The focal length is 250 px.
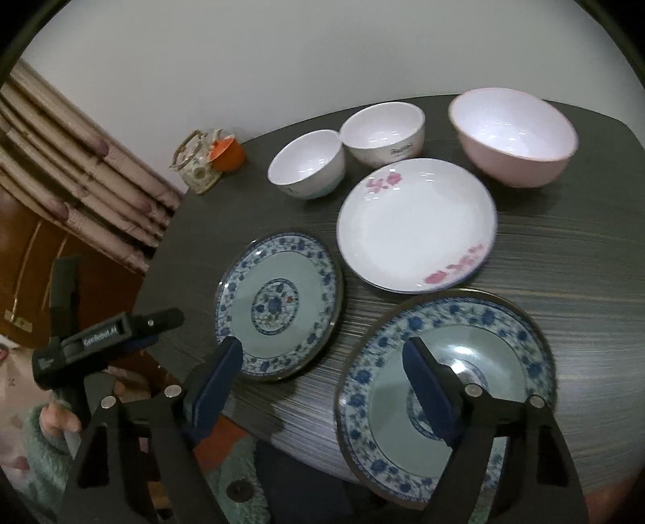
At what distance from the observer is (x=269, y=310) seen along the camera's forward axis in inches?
11.42

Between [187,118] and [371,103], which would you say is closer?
[371,103]

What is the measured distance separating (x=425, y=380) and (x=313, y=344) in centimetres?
15.9

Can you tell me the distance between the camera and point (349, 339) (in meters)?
0.237

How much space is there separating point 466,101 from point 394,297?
245mm

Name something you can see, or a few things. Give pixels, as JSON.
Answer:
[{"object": "dark table", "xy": [564, 258]}]

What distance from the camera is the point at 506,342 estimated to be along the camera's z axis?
0.508ft

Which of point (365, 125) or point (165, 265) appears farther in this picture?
point (165, 265)

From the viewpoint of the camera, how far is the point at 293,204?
36.3 cm

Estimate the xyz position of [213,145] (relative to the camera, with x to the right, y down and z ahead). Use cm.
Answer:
(-24.1, -28.4, 47.1)

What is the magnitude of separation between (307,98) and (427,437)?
1.905 feet

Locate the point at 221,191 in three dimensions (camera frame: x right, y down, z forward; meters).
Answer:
(-0.223, -0.182, 0.513)

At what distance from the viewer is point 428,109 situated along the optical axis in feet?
1.067

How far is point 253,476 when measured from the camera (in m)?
0.202

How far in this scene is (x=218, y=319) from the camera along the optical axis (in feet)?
1.024

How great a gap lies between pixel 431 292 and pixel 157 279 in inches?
22.45

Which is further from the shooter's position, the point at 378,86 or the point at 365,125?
the point at 378,86

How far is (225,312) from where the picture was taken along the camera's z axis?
0.317 metres
